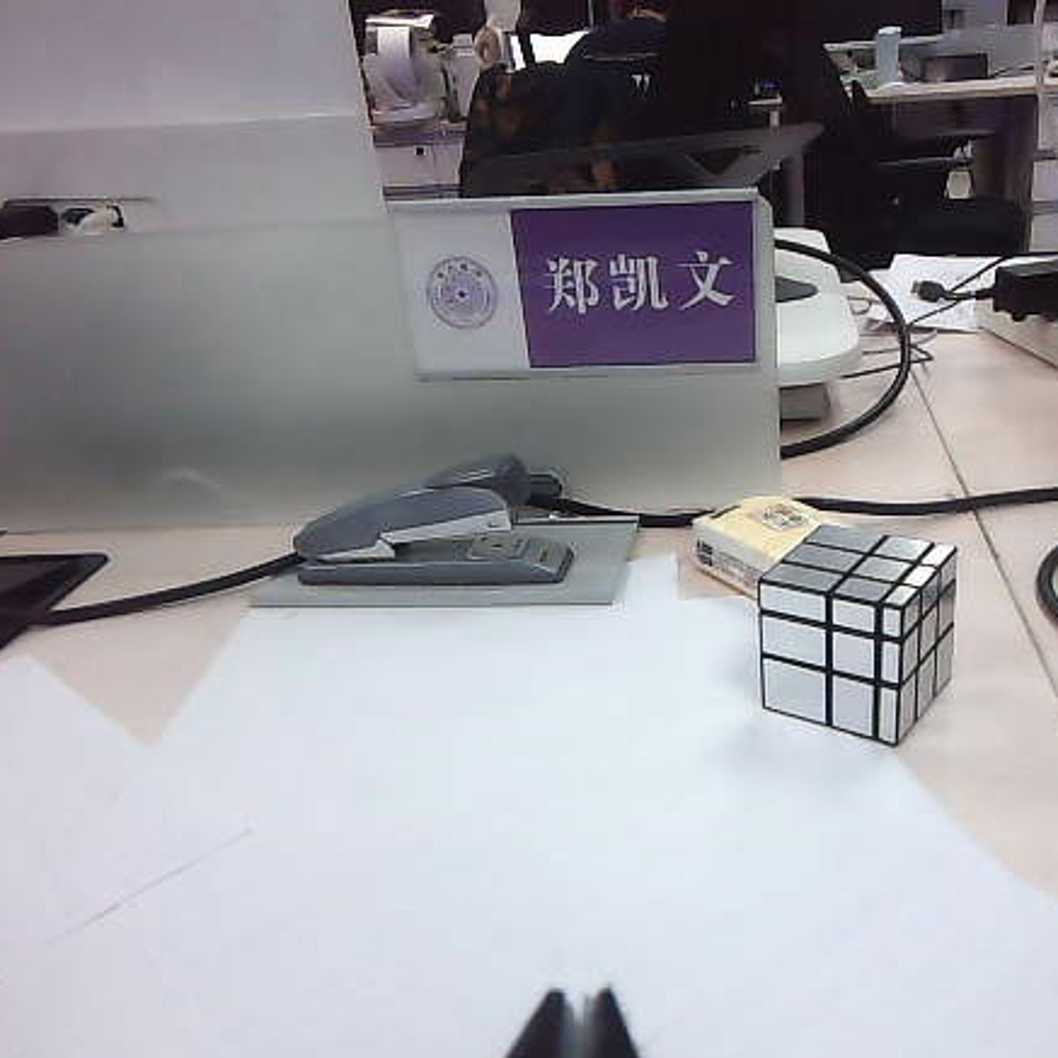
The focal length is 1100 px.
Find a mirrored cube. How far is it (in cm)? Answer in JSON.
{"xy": [855, 611], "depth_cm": 38.8}
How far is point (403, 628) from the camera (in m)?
0.510
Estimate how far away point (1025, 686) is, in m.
0.433
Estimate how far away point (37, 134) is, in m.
0.701
